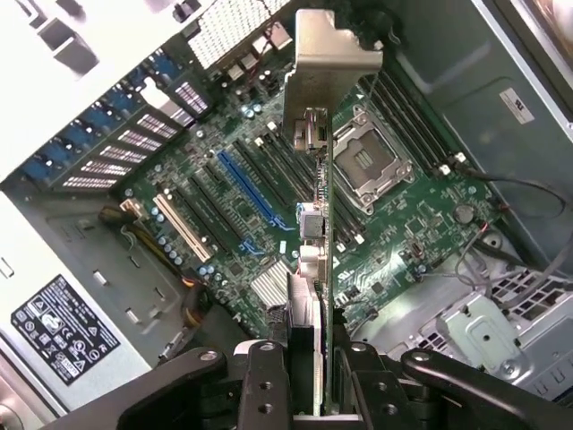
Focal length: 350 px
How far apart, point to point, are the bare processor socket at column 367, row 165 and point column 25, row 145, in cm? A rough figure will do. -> 30
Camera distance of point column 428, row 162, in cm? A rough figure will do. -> 38
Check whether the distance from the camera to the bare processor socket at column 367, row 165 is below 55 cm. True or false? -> true
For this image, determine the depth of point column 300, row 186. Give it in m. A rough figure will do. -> 0.38
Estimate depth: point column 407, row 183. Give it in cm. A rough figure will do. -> 38
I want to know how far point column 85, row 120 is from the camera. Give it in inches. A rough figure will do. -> 10
